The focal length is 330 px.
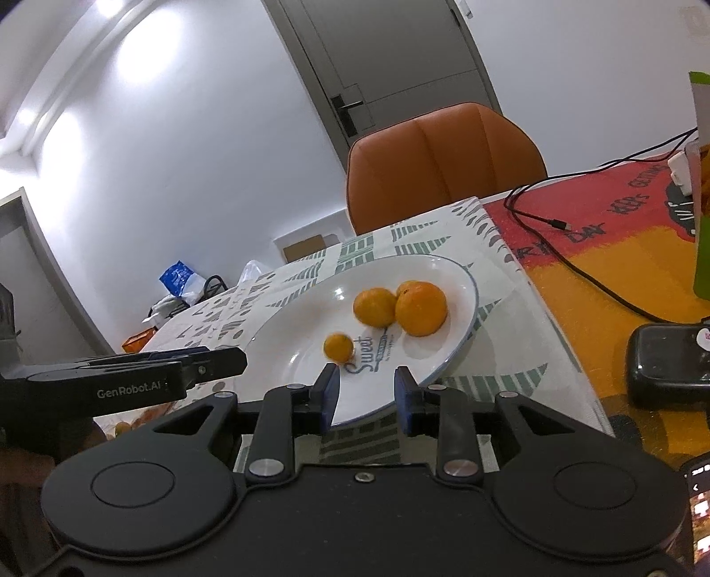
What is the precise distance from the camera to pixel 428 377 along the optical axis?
0.171m

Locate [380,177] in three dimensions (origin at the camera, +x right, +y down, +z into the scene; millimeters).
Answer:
(34, -265, 722)

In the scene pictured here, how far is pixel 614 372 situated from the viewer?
6.16 inches

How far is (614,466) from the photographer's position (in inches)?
1.81

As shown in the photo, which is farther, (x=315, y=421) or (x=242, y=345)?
(x=242, y=345)

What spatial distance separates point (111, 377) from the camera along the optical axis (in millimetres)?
113

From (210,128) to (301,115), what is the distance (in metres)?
0.537

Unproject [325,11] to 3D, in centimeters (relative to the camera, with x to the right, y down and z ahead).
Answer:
(-20.0, -142.3, 121.2)

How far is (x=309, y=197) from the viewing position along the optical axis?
171.0 centimetres

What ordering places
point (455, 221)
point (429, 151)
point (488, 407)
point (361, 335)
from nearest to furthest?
point (488, 407) → point (361, 335) → point (455, 221) → point (429, 151)

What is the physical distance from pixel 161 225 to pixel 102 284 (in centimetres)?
90.9

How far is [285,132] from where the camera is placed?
1543 millimetres

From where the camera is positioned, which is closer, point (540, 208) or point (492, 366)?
point (492, 366)

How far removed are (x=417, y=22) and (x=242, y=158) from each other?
46.17 inches

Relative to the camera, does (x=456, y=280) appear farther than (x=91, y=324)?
No

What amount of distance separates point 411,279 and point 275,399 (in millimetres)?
230

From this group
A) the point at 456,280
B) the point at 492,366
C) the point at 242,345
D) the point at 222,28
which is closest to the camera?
the point at 492,366

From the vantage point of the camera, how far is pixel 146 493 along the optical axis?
0.135 ft

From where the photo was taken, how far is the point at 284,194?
67.17 inches

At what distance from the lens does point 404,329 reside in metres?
0.257

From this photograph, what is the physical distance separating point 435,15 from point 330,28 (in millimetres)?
532

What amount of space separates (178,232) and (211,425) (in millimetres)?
2143

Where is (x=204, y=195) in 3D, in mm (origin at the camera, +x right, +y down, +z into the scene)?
(-936, -572, 1720)
